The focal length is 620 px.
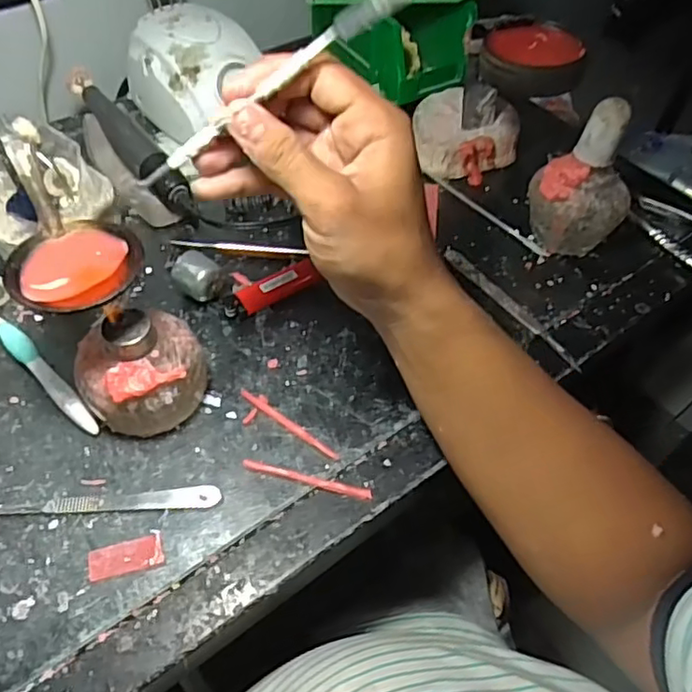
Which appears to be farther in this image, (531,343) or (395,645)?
(531,343)

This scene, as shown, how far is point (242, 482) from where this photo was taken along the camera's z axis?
0.376 m

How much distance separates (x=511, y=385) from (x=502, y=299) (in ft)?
0.523

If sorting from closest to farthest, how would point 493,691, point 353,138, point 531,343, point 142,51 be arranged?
1. point 353,138
2. point 493,691
3. point 531,343
4. point 142,51

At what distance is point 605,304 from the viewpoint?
0.475 metres

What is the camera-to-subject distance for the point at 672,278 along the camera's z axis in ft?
1.625

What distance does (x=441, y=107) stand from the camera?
1.809 ft

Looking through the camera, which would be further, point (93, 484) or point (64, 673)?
point (93, 484)

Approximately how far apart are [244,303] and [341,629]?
24.4 centimetres

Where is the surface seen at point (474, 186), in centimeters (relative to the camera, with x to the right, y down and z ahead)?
(11.5, -14.2, 55.1)

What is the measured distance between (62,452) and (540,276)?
366mm

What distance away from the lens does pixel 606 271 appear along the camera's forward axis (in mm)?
494

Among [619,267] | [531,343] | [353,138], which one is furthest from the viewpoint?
[619,267]

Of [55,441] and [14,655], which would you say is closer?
[14,655]

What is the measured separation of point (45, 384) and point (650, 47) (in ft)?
3.458

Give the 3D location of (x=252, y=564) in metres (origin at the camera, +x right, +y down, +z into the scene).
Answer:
(-0.053, 0.123, 0.349)

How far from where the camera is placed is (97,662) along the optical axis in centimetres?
31.5

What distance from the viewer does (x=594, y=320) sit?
1.528 ft

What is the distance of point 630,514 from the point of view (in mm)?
333

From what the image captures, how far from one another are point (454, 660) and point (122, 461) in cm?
23.3

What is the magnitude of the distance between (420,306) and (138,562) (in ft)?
0.685

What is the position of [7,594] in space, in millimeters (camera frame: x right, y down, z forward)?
(-181, 133, 331)

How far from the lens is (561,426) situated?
32.3cm
